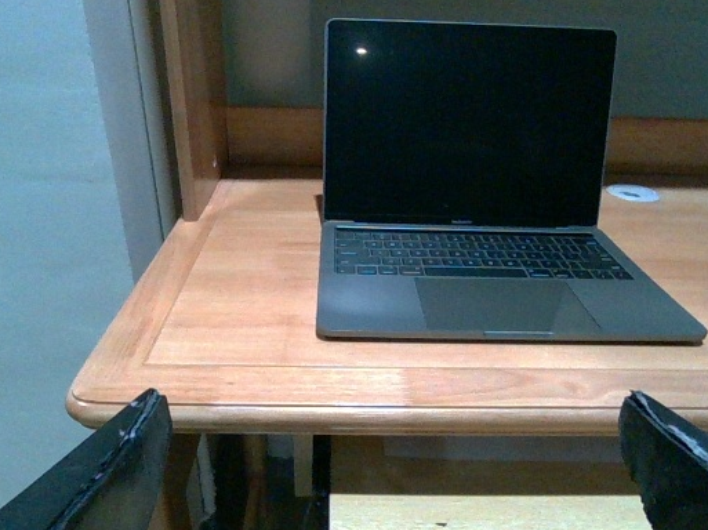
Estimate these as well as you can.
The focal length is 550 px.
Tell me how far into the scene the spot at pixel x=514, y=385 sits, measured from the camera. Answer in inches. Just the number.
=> 13.6
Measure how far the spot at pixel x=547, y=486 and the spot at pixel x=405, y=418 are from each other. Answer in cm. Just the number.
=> 12.5
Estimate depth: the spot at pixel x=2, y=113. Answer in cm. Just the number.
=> 54.1
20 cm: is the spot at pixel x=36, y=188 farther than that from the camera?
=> yes
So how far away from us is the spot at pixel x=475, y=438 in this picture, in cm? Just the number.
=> 39.8
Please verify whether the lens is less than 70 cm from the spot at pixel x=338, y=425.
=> yes
